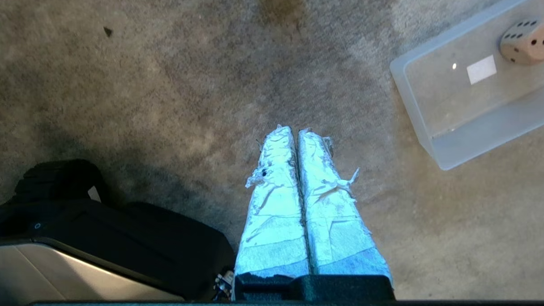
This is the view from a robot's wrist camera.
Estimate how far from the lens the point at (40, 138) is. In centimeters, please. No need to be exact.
about 48 centimeters

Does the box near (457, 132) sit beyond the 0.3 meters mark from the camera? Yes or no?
yes

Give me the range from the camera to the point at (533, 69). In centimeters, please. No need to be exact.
about 45 centimeters

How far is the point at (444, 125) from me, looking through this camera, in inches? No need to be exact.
about 19 inches

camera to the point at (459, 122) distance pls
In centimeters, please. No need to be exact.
about 48 centimeters

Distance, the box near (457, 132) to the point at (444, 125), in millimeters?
about 23 millimeters

